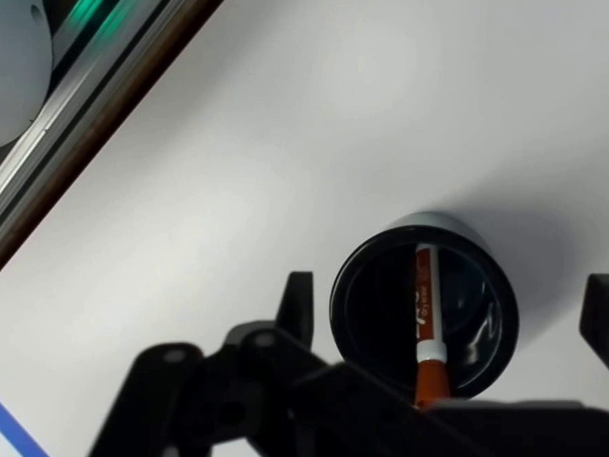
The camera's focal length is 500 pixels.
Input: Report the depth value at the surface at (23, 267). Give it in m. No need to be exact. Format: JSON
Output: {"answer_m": 0.45}
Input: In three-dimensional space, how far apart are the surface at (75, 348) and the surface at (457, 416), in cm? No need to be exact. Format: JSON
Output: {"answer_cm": 43}
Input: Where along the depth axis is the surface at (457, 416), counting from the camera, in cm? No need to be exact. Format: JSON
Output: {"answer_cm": 9}
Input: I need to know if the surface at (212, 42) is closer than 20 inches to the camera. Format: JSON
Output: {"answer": true}
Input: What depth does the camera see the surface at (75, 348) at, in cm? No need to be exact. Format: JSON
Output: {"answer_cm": 45}
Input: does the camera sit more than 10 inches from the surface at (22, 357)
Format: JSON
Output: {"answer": true}
